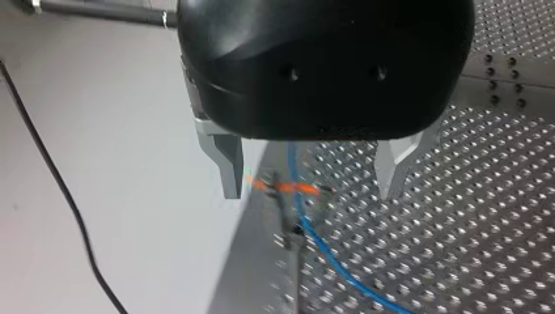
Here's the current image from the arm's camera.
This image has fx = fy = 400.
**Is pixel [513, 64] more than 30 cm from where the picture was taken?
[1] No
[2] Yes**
2

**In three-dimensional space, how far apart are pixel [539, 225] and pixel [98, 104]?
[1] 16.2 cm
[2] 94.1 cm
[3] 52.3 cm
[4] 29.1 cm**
3

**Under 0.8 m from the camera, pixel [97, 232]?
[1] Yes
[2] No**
1

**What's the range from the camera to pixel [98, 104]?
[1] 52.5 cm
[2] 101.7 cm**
1

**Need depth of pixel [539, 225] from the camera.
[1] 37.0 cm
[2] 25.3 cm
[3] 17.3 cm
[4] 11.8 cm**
1

